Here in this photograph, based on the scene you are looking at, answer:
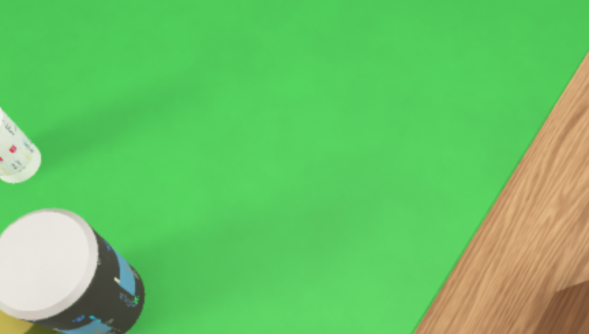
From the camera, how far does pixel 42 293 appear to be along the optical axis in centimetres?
23.4

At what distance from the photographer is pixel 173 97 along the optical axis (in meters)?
0.44

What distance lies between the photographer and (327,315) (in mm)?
359

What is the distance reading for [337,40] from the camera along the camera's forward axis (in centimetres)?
48.5

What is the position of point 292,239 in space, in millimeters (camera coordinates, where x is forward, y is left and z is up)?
(385, 5, -61)

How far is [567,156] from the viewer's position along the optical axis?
4.118 feet

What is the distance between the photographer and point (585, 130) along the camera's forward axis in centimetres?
129.3

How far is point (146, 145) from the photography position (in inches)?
16.41

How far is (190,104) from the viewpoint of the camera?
440mm

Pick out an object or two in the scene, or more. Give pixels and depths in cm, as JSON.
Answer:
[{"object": "can", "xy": [64, 277], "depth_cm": 23.9}]
